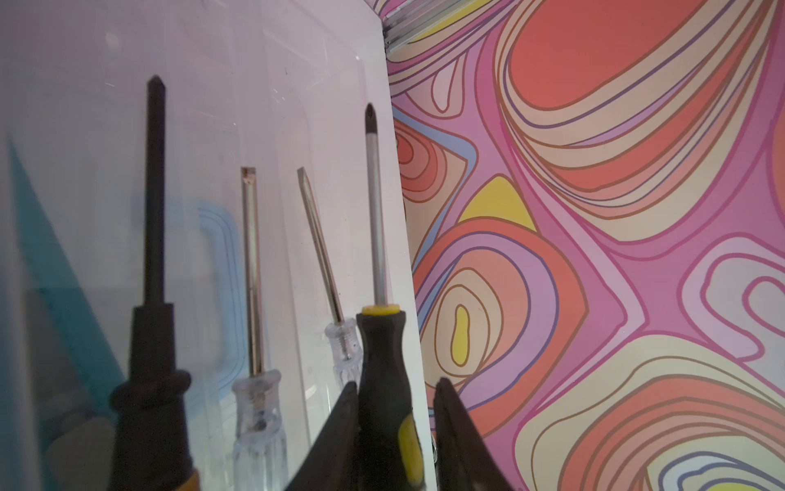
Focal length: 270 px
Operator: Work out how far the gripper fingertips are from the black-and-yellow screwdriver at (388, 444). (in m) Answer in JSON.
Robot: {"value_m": 0.015}
